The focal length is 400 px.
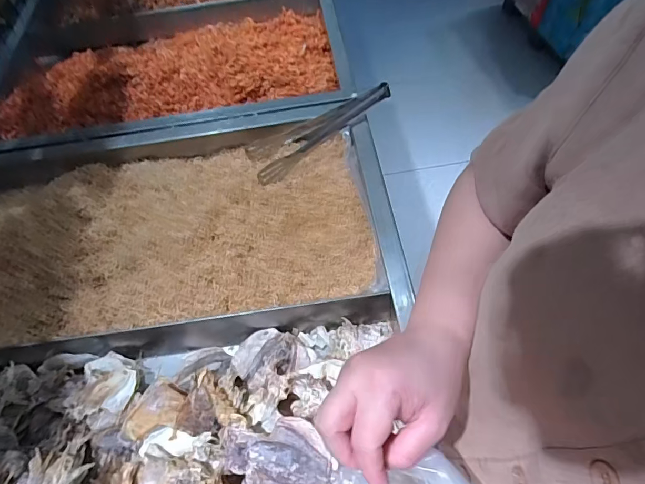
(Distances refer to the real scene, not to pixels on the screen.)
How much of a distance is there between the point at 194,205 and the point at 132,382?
11.38 inches

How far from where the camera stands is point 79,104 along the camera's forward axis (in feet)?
2.74

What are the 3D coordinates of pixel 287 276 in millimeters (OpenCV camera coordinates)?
(-53, 52, 605)

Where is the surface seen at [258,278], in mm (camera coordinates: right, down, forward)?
(-98, 55, 603)

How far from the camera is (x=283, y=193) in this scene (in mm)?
674

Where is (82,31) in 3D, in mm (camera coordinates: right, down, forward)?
(-634, -557, 1051)

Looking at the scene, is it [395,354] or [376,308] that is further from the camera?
[376,308]

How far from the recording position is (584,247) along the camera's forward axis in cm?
21.2

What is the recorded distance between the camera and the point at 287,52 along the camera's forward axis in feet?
2.85

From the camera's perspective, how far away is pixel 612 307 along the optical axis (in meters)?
0.20

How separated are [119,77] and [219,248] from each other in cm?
49.7

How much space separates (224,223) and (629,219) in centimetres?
54.7

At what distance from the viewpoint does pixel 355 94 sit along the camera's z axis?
73.8 cm

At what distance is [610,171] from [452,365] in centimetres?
15.5

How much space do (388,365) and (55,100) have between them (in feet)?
3.08

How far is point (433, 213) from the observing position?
1.77 m

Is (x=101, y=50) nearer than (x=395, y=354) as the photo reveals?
No

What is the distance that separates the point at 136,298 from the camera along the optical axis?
0.60 metres

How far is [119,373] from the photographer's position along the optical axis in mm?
536

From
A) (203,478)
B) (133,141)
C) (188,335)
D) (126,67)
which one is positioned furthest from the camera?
(126,67)

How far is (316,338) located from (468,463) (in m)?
0.28

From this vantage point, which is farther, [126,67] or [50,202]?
[126,67]

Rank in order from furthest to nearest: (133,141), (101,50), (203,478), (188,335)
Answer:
(101,50)
(133,141)
(188,335)
(203,478)
